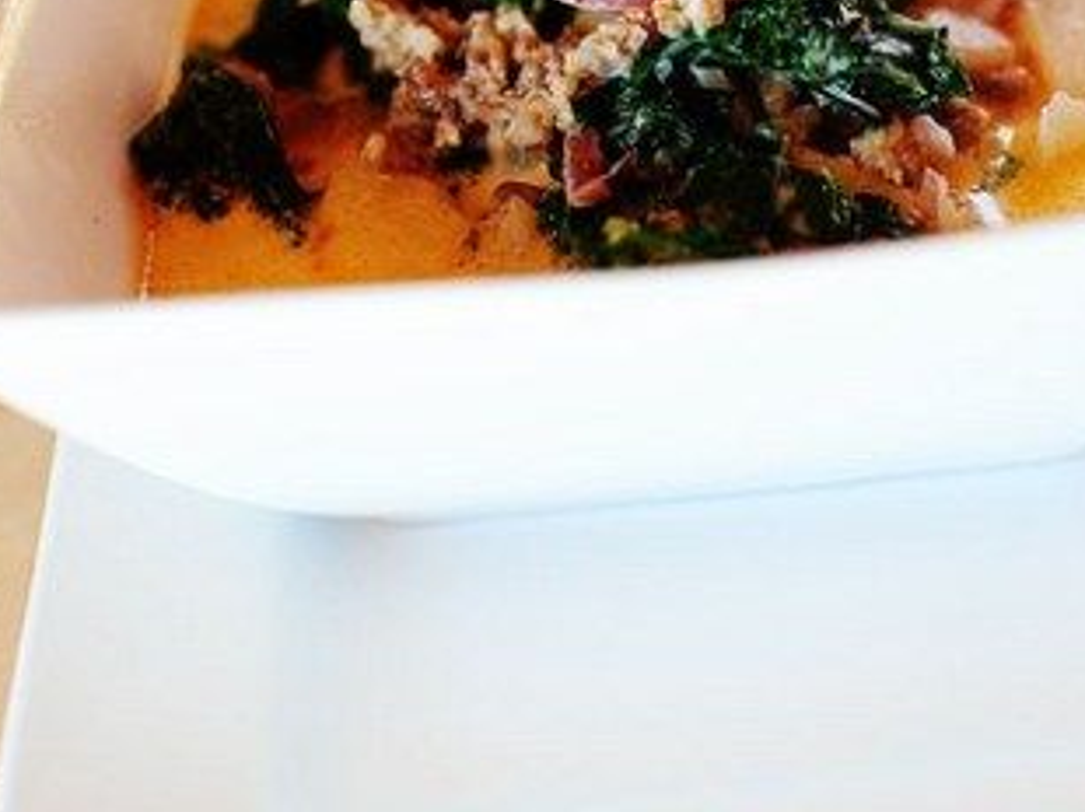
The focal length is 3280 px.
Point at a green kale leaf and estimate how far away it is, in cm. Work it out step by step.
Pixel: (740, 113)
Endpoints: (575, 257), (887, 5)
Apparent size = sqrt((887 - 575)**2 + (257 - 5)**2) = 401 px
Actual size ~ 4.2 cm
Depth = focal length * actual size / apparent size = 3280 * 4.2 / 401 = 34.4 cm
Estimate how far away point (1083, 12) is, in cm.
38.0
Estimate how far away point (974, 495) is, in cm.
32.6
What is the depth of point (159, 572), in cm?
31.4
